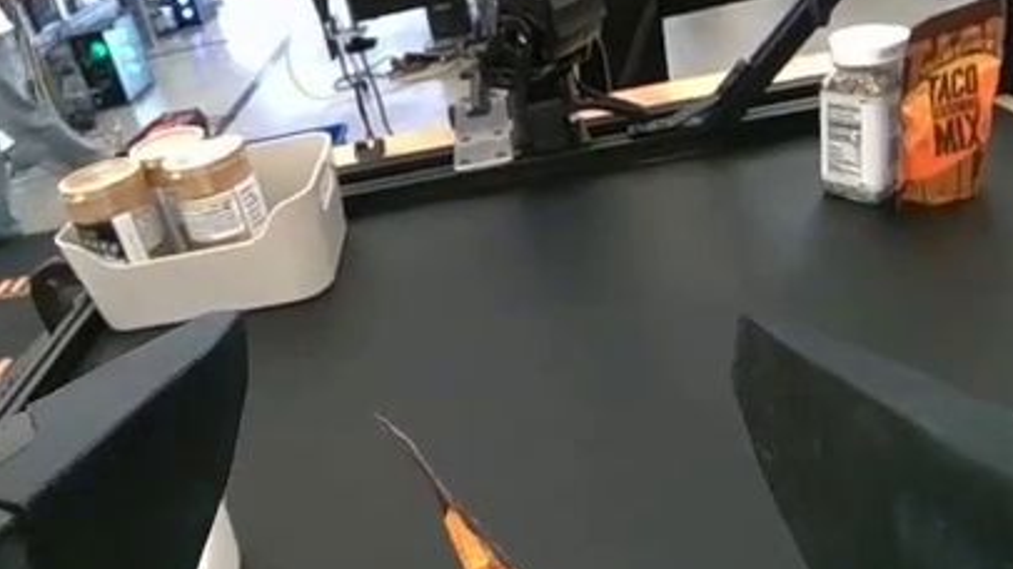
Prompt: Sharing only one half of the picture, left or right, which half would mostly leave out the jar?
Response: left

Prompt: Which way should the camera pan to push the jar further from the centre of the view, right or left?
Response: left

